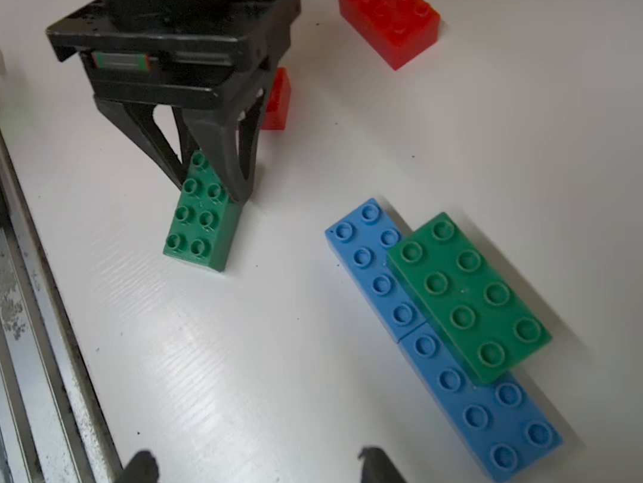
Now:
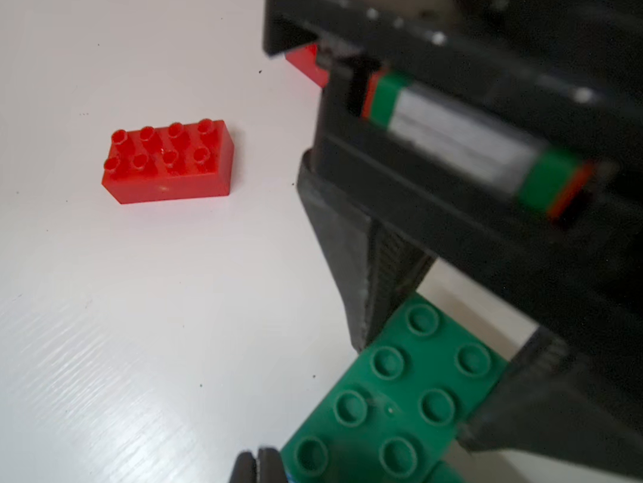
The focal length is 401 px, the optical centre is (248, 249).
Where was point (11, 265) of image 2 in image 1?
[118, 173]
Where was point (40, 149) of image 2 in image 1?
hidden
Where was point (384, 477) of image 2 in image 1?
moved
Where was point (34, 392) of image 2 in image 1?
[139, 262]
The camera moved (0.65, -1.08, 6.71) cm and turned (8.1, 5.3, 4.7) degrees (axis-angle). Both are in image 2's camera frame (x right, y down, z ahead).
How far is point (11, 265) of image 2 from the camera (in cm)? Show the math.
Same point in image 1: (118, 173)
Lens distortion: small
With the camera's turn undone = (118, 173) rotated by (-8.1, -5.3, -4.7) degrees = (74, 241)
Parallax in x = 74 - 11 = 63 px
Pixels from centre = 74 - 248 = -174 px
Depth = (focal length × move right - pixels from centre × move ahead) / parallax = (401 × 0.65 - (-174) × 6.71) / 63 = (260.65 - (-1167.54)) / 63 = 1428.19 / 63 = 22.7 cm
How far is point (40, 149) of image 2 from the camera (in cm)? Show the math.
Same point in image 1: hidden, so can't triangulate
Depth by eye ≈ 26.2 cm
